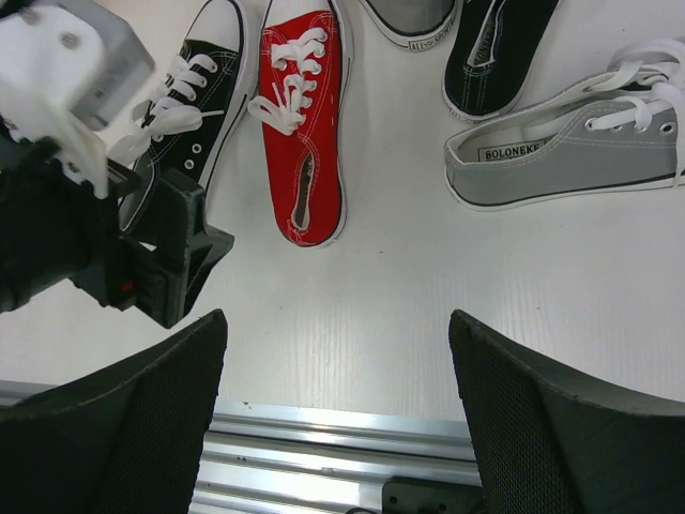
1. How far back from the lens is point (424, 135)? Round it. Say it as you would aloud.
Fourteen inches
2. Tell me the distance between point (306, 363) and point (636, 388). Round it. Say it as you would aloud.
Ten inches
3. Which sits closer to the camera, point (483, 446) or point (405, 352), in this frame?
Point (483, 446)
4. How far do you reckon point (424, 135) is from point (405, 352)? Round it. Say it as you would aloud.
Seven inches
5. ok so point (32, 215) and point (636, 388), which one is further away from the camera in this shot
Point (636, 388)
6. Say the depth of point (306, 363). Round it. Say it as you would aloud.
Fifteen inches
